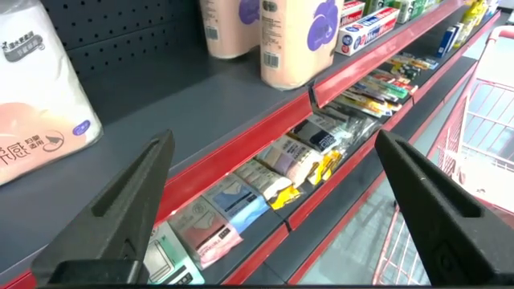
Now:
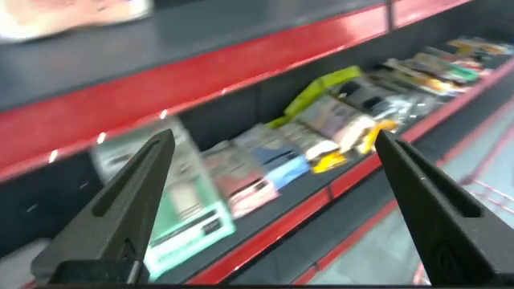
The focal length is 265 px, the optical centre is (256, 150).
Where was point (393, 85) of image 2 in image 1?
[338, 113]
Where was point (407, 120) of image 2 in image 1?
[350, 149]
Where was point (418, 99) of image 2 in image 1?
[359, 126]
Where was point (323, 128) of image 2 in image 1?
[277, 165]
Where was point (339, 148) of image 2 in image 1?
[293, 184]
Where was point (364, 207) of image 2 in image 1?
[325, 220]
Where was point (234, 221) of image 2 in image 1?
[202, 272]
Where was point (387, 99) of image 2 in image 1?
[332, 131]
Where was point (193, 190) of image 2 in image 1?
[161, 252]
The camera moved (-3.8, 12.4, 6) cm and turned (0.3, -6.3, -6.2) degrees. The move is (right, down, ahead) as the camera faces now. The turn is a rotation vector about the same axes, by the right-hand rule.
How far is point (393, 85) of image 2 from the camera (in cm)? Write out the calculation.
Same point in image 1: (338, 113)
Lens distortion: small
With the camera's turn undone = (338, 113) rotated by (-0.3, 6.3, 6.2) degrees = (375, 124)
Parallax in y = 124 - 85 = 39 px
Pixels from centre = 124 - 150 = -26 px
Depth = (focal length * move down - pixels from centre * move ahead) / parallax = (265 * 12.4 - (-26) * 6) / 39 = (3286 - (-156)) / 39 = 3442 / 39 = 88.3 cm
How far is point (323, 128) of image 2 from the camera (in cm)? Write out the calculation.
Same point in image 1: (277, 165)
Lens distortion: small
With the camera's turn undone = (277, 165) rotated by (-0.3, 6.3, 6.2) degrees = (305, 170)
Parallax in y = 170 - 128 = 42 px
Pixels from centre = 170 - 150 = 20 px
Depth = (focal length * move down - pixels from centre * move ahead) / parallax = (265 * 12.4 - 20 * 6) / 42 = (3286 - 120) / 42 = 3166 / 42 = 75.4 cm
